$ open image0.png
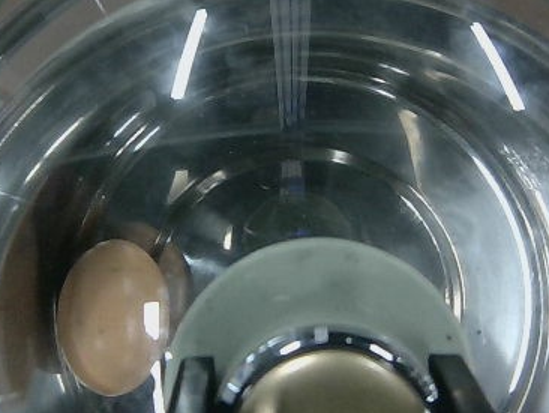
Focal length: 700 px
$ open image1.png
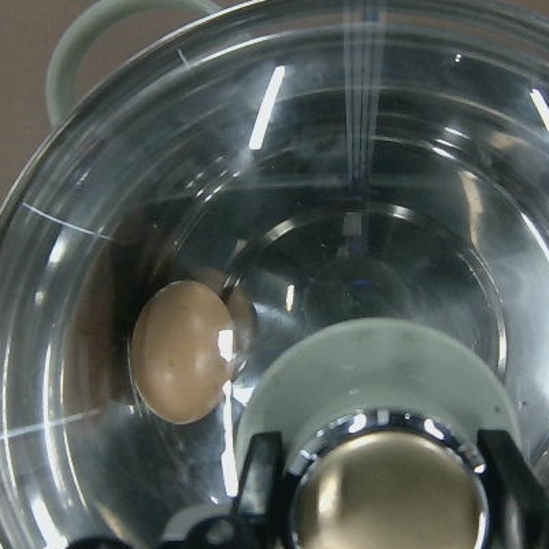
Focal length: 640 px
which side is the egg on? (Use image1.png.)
left
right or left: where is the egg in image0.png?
left
